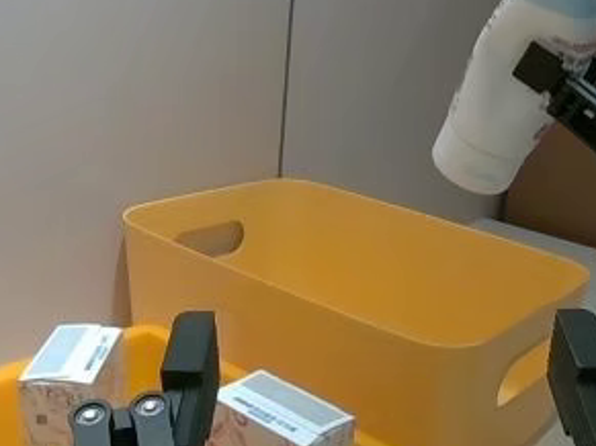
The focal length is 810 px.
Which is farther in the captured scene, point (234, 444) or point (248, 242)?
point (248, 242)

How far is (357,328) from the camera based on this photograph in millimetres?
445

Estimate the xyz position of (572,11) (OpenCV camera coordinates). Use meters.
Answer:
(0.127, -0.098, 0.362)

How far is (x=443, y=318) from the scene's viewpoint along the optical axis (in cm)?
64.5

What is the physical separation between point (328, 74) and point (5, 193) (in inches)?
12.79

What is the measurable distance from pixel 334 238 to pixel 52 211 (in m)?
0.247

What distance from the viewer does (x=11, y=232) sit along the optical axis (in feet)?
1.746

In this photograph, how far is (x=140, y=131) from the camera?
591 millimetres

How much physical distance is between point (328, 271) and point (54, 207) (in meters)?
0.253

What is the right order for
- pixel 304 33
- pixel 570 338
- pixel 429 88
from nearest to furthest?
1. pixel 570 338
2. pixel 304 33
3. pixel 429 88

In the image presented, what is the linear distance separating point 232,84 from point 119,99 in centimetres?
10.9

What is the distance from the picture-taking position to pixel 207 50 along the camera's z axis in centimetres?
61.8

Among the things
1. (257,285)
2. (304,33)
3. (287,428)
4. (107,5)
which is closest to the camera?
(287,428)

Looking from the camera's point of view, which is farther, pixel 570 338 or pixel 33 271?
pixel 33 271

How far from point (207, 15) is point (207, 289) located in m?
0.216

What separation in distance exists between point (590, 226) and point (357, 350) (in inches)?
24.37

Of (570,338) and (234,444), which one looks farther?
(234,444)

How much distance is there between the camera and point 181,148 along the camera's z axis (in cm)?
62.5

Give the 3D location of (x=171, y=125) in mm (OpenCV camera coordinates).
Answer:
(-94, -73, 612)

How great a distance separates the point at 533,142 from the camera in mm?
417

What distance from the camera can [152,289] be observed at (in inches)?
22.38

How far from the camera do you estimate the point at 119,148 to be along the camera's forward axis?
1.903ft

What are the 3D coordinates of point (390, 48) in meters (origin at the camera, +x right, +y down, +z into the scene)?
(0.093, -0.176, 0.798)
